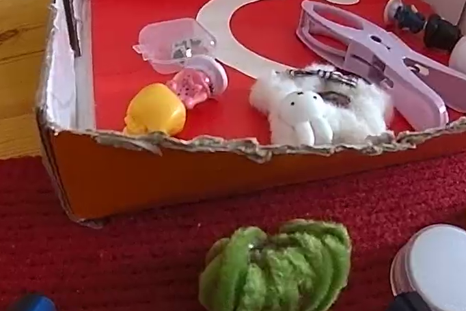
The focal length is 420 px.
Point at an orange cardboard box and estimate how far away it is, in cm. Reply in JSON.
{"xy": [357, 149], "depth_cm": 11.3}
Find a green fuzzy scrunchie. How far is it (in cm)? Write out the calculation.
Position in the image: (278, 282)
Endpoints: (198, 289), (350, 267)
Span in pixels = sqrt((350 - 198)^2 + (289 - 267)^2) = 154 px
Actual span: about 4.1 cm
Depth = focal length * actual span / span in pixels = 420 * 4.1 / 154 = 11.2 cm
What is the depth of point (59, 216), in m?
0.141
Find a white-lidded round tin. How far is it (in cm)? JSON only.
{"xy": [445, 275], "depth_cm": 11.8}
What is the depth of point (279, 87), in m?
0.161
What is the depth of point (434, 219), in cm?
14.7
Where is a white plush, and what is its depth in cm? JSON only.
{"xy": [316, 108], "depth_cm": 14.3}
